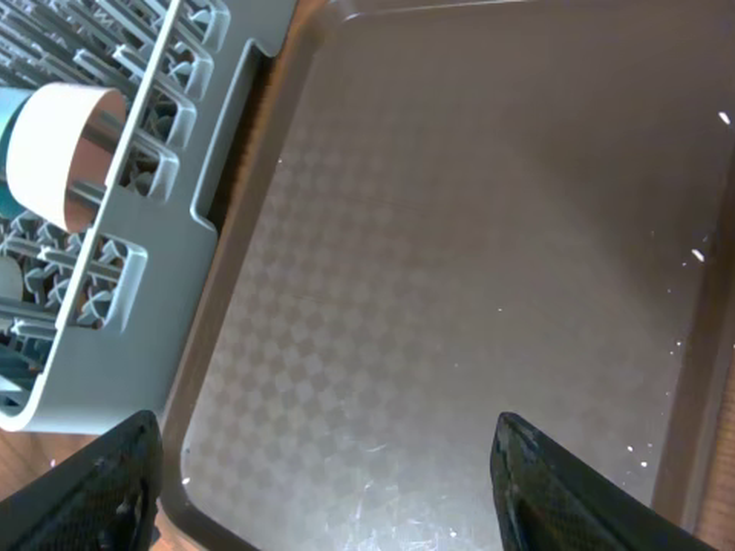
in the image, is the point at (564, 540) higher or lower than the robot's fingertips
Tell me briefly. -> In the image, the point at (564, 540) appears lower than the robot's fingertips.
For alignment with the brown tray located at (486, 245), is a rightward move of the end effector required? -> yes
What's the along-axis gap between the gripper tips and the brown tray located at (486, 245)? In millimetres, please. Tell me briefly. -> About 197 mm, forward only.
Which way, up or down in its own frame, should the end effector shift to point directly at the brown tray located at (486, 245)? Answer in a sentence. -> Move the gripper down.
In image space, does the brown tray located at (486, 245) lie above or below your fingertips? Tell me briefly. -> The brown tray located at (486, 245) appears above the fingertips in the shot.
